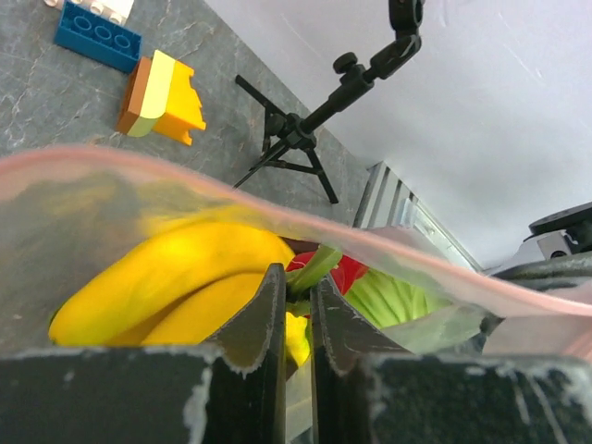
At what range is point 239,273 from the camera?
0.549 ft

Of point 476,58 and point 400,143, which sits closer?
point 476,58

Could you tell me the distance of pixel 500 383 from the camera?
0.03 m

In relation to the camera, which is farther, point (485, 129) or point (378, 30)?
point (485, 129)

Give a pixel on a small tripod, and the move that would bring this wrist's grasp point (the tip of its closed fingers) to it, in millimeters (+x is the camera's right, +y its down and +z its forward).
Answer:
(304, 129), offset (7, -108, 238)

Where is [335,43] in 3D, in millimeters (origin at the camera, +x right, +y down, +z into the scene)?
(50, -228, 508)

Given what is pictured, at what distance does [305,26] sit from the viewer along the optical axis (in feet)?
1.66

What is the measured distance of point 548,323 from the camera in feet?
0.23

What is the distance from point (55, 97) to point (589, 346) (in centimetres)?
37.0

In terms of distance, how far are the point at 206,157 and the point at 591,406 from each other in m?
0.39

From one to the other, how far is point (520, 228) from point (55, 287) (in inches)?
24.23

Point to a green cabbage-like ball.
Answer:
(388, 298)

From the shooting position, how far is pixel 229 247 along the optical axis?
165mm

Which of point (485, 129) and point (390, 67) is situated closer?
point (390, 67)

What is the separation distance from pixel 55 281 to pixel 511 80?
50.7 centimetres

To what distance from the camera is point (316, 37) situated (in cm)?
51.1

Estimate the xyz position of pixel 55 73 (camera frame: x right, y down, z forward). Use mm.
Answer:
(-195, -121, 327)

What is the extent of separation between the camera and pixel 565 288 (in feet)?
0.26

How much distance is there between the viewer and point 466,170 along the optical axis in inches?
22.65
